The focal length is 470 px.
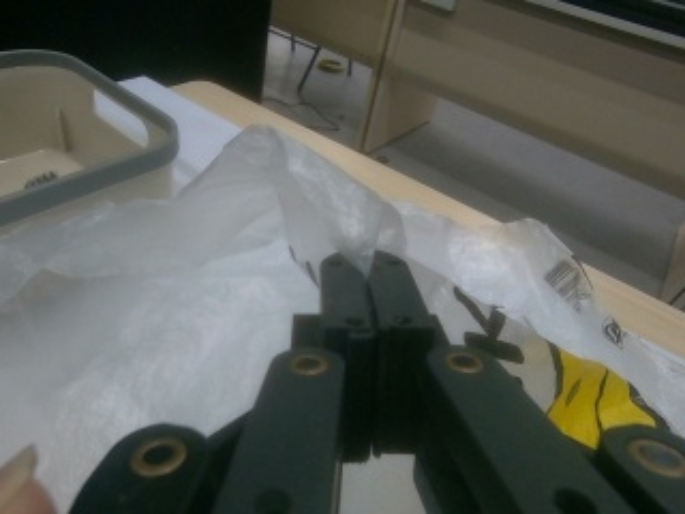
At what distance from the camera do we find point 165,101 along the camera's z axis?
53.5cm

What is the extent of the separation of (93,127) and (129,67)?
726mm

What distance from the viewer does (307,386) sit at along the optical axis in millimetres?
64

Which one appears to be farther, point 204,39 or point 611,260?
point 611,260

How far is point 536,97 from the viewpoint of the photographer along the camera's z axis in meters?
1.452

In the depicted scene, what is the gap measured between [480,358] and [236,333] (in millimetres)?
244

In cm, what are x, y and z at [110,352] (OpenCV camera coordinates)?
(-14.0, 5.7, 27.2)

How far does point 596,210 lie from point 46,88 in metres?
2.025

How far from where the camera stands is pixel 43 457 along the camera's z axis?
0.223 metres

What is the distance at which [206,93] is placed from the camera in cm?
59.8

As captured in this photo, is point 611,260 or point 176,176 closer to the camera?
point 176,176

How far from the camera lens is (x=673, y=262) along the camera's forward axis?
1.695m

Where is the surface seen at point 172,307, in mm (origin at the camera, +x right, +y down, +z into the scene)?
(-113, 33, 304)

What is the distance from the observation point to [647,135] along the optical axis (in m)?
1.347

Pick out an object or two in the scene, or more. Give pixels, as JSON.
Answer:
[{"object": "clear plastic bag", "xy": [131, 322]}]

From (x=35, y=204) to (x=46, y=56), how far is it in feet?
0.678

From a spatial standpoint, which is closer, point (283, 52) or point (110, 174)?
point (110, 174)

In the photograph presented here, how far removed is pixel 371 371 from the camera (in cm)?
8.0
